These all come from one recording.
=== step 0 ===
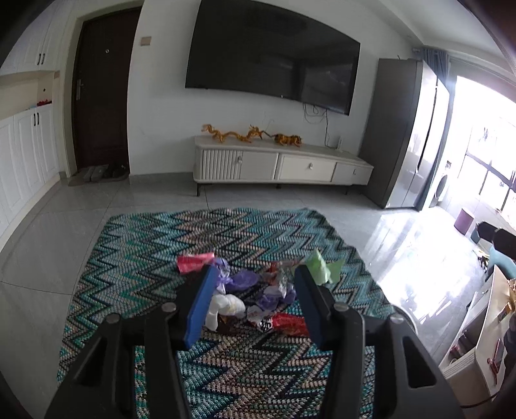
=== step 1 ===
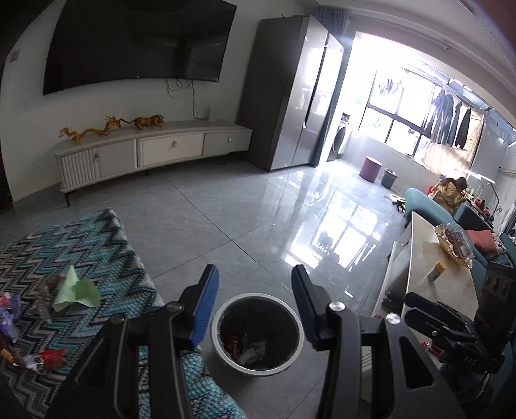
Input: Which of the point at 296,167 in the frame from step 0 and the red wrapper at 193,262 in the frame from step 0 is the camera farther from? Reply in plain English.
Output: The point at 296,167 in the frame from step 0 is the farther one.
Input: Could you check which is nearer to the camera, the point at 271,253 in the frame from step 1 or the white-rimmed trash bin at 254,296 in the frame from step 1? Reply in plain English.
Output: The white-rimmed trash bin at 254,296 in the frame from step 1 is the nearer one.
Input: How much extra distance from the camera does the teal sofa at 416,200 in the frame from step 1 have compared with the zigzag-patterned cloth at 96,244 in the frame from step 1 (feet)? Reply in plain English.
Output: Estimated 3.9 ft.
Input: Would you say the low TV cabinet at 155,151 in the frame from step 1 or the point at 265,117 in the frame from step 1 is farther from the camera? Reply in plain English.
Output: the point at 265,117 in the frame from step 1
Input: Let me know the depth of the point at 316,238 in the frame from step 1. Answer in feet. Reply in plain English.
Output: Close to 4.2 ft.
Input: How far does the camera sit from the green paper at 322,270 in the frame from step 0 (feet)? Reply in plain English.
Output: Around 1.1 ft.
